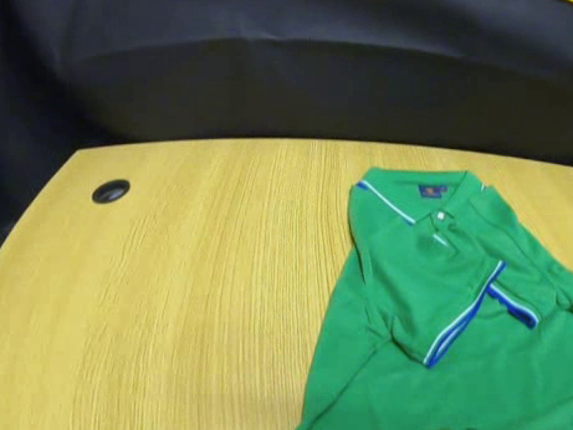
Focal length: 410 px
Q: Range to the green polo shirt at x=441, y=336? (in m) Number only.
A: 0.276
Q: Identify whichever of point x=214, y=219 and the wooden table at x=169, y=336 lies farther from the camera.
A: point x=214, y=219
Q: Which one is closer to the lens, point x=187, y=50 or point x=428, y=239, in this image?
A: point x=428, y=239
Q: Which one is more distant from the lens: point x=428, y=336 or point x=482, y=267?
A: point x=482, y=267
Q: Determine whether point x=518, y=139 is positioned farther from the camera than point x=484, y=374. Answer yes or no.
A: Yes
